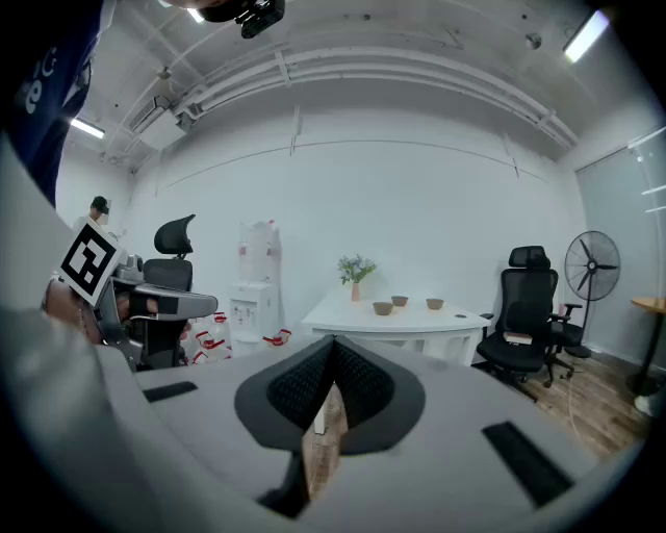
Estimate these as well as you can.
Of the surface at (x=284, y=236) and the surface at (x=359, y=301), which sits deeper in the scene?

The surface at (x=284, y=236)

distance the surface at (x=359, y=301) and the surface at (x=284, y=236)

818 millimeters

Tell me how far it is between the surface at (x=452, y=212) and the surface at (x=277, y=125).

1997 millimeters

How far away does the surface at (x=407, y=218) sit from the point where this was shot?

1181 millimeters

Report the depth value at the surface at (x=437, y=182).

1147 millimeters

